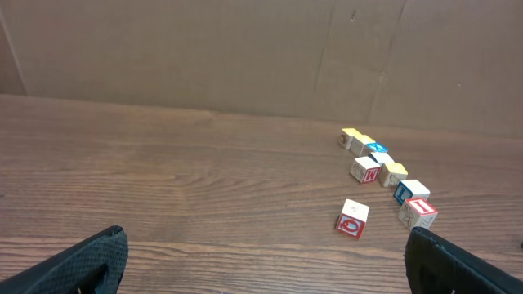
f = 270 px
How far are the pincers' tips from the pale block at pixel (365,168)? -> 0.356 m.
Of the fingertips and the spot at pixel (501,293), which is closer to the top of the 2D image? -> The fingertips.
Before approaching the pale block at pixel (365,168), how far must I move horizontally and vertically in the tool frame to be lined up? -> 0.161 m right, 0.139 m down.
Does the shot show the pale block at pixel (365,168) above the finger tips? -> Yes.
